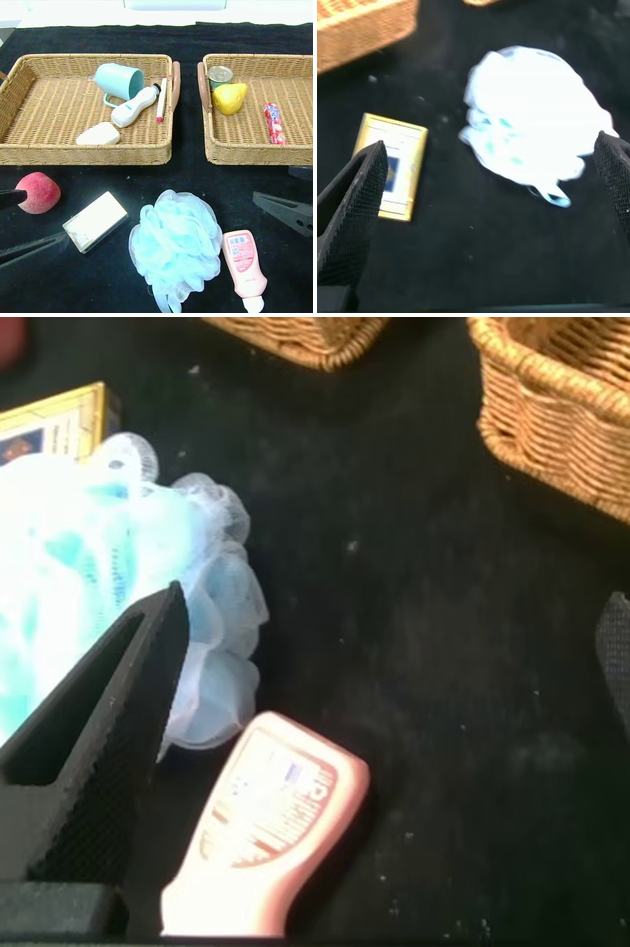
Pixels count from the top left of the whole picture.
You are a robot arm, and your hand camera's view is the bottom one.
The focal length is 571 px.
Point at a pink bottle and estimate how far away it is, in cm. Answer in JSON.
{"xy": [267, 825], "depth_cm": 21.7}
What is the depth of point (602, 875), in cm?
20.1
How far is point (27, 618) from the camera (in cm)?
18.4
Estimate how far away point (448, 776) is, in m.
0.226
